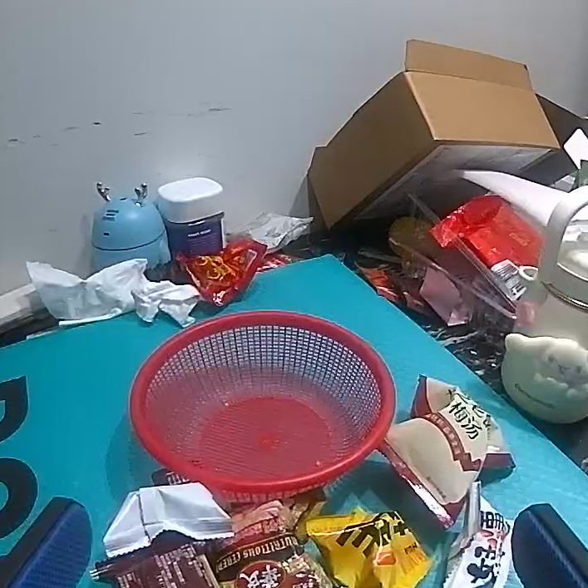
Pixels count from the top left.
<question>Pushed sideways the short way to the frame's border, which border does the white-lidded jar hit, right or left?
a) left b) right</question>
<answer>a</answer>
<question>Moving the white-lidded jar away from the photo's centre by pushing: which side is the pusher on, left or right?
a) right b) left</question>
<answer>a</answer>
